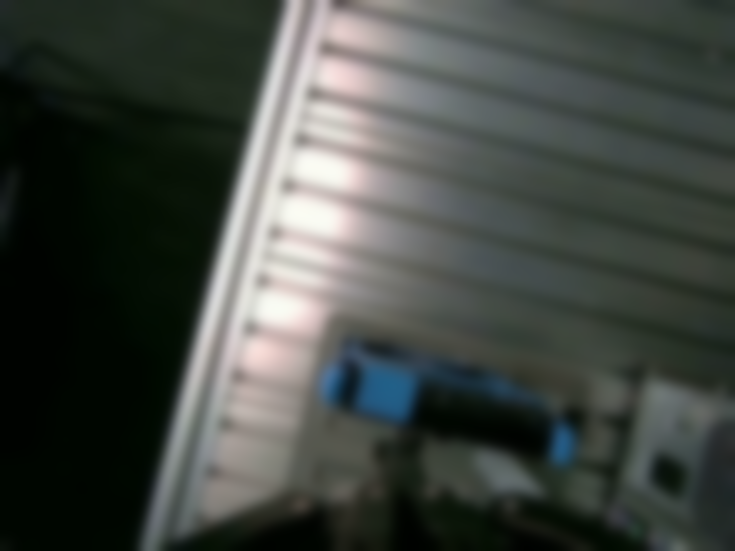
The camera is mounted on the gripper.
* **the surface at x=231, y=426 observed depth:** 36.5 centimeters
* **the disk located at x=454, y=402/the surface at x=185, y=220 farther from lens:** the surface at x=185, y=220
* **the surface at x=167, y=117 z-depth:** 110.7 centimeters
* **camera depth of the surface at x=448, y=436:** 20.9 centimeters
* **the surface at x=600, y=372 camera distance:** 36.3 centimeters
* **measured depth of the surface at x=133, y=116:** 116.7 centimeters
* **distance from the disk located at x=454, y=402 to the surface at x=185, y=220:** 109.3 centimeters
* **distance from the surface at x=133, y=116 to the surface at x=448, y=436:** 125.6 centimeters
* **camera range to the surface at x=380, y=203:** 36.6 centimeters
